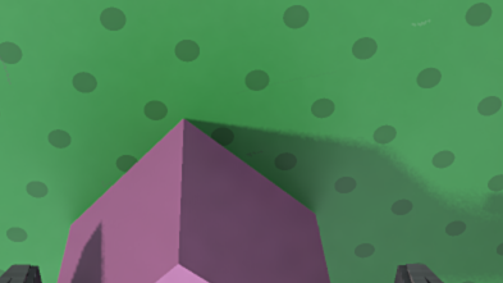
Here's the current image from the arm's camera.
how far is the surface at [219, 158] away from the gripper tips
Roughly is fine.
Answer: 2 centimetres
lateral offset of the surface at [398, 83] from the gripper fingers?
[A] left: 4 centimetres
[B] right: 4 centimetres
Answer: B
